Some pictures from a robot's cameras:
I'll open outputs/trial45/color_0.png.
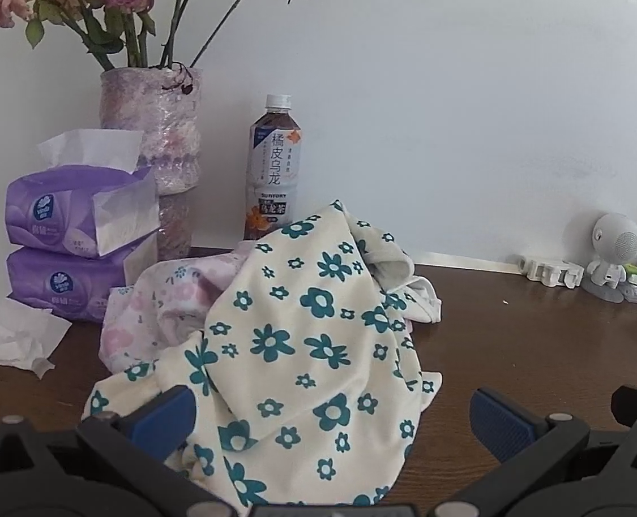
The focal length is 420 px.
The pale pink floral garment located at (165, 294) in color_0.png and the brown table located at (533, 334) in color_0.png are 39 centimetres apart.
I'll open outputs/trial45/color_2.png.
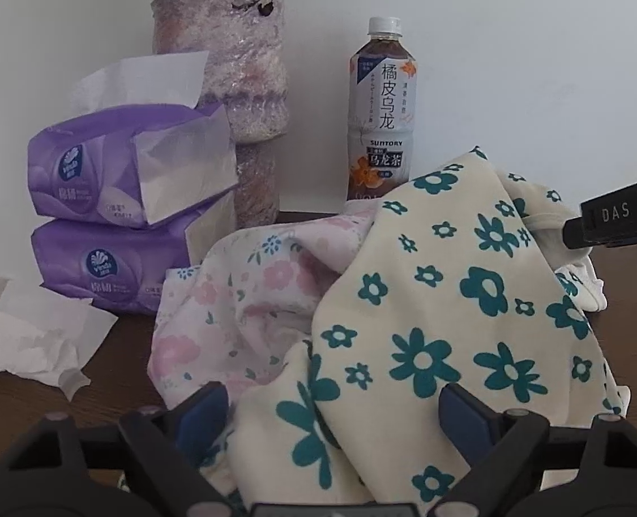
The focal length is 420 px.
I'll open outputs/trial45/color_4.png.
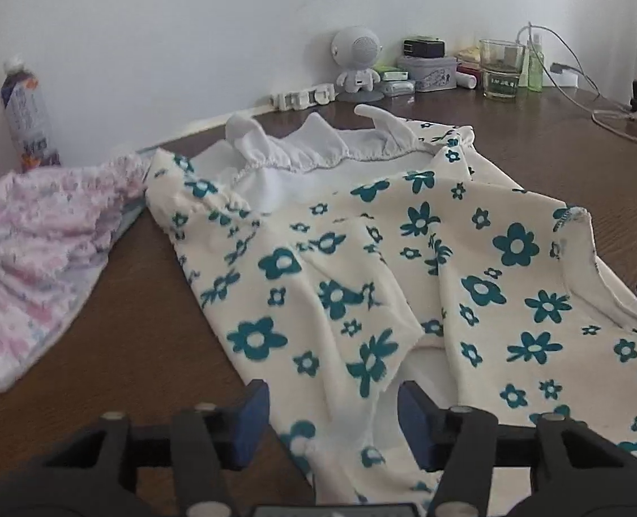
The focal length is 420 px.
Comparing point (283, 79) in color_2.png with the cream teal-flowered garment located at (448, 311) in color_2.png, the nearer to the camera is the cream teal-flowered garment located at (448, 311) in color_2.png.
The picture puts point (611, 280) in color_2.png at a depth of 33 centimetres.
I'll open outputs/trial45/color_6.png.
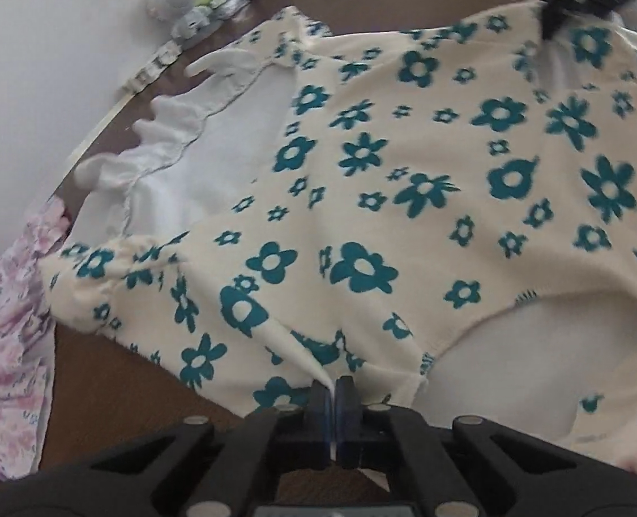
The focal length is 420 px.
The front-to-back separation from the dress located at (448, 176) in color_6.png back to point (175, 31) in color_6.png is 43 centimetres.
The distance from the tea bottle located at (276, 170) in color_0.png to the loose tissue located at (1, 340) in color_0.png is 35 centimetres.
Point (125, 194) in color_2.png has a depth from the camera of 22 centimetres.
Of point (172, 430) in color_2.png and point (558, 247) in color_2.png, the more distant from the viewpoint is point (558, 247) in color_2.png.
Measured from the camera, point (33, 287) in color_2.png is 28 centimetres away.
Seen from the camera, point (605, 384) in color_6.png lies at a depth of 12 centimetres.
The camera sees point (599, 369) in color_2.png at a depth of 16 centimetres.
